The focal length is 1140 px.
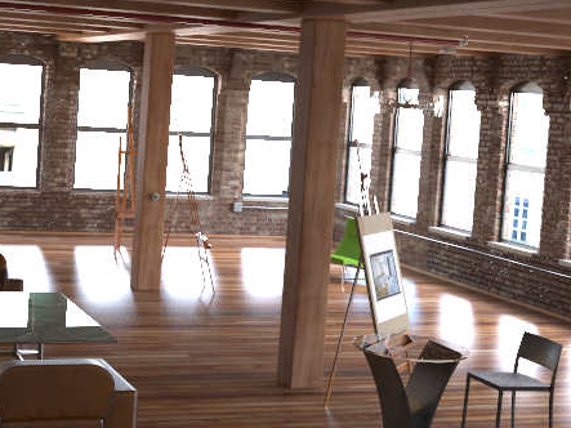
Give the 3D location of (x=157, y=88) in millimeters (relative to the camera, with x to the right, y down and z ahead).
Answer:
(-1516, -1495, 13458)

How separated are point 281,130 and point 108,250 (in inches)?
172

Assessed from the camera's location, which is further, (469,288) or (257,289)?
(469,288)

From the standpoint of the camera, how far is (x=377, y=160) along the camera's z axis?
18.2m

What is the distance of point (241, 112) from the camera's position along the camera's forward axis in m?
19.2

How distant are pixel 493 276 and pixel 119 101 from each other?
6744 mm

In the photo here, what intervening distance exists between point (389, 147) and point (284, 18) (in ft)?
28.2

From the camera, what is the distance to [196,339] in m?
11.3

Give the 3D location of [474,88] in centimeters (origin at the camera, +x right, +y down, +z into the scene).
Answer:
(261, -175, 1609)

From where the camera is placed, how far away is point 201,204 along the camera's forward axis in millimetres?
19057

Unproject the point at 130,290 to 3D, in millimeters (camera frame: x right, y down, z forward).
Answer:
(-1852, 917, 13617)

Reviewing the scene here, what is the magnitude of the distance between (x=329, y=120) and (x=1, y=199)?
945 cm

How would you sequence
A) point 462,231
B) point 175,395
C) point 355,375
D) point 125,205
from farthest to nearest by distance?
point 125,205, point 462,231, point 355,375, point 175,395

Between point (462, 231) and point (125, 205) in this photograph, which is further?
point (125, 205)

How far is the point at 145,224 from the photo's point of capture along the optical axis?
1360 centimetres

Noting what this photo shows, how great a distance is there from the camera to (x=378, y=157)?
1820cm

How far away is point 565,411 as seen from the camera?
32.0ft

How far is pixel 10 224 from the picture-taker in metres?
17.8

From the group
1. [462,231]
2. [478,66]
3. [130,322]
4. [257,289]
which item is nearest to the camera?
[130,322]

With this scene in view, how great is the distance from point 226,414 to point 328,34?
3178 mm

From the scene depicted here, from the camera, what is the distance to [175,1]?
29.2ft

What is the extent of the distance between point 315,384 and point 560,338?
4.11m
